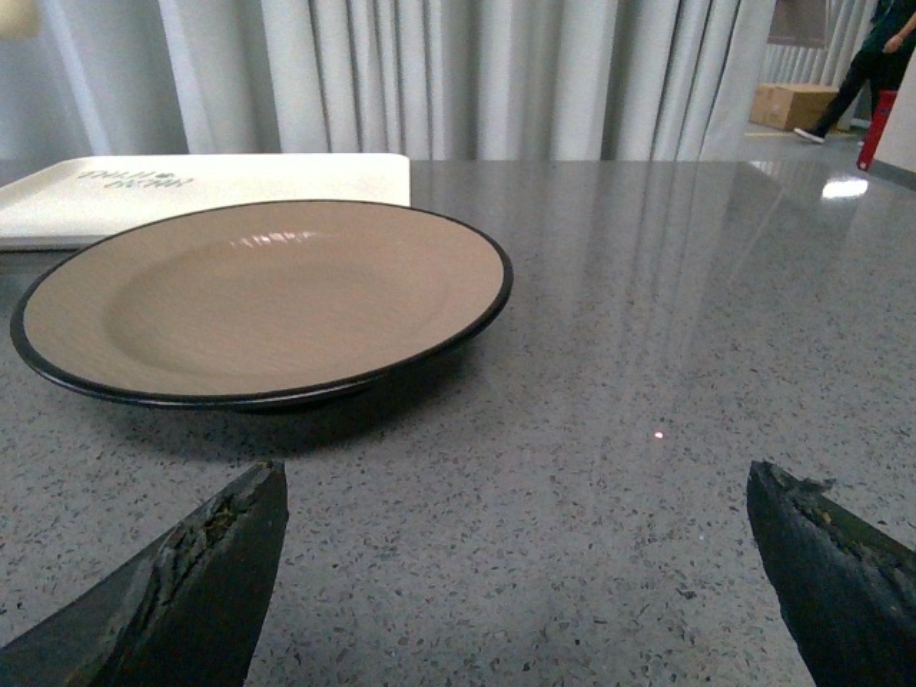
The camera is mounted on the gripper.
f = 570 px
left or right of the jaws: the plate located at (284, 301)
Answer in a sentence. Answer: I'm going with left.
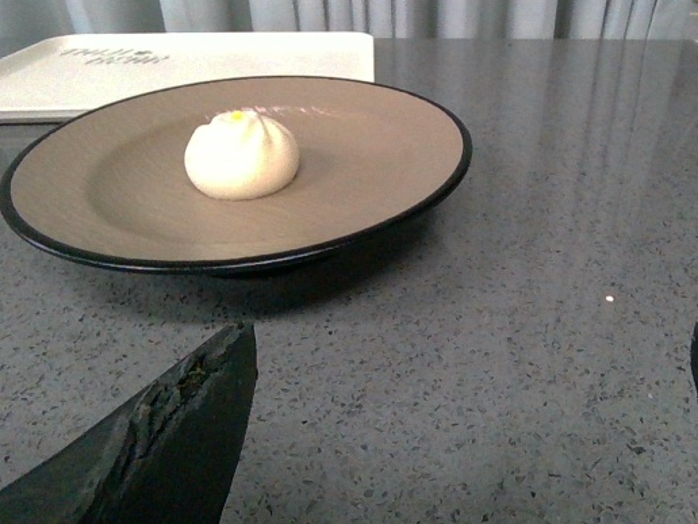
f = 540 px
left or right of the jaws: the plate located at (100, 194)
Answer in a sentence. Answer: I'm going with left.
